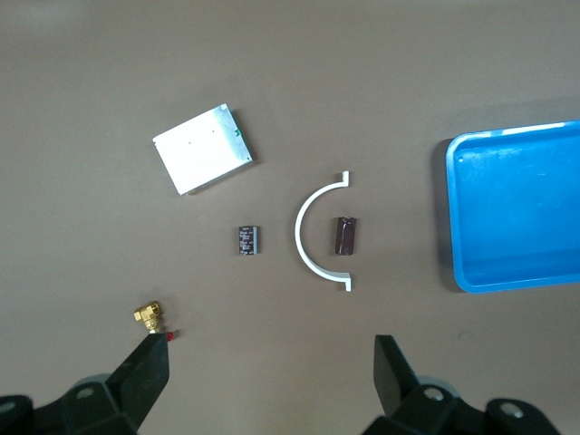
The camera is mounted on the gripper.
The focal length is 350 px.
The small dark capacitor at (347,224) is on the left or the right of the end effector?
Right.
The small dark capacitor at (347,224): how far in front of the fingers, along the direction the hand points?
Approximately 413 millimeters.
Is the tool tip left of the white bracket?
Yes.
How far forward must the end effector still travel before its fingertips come level with the white bracket?
Approximately 421 millimeters.
Work out whether, in its camera frame, the gripper shifts up or down to point straight at the small dark capacitor at (347,224).
Up.
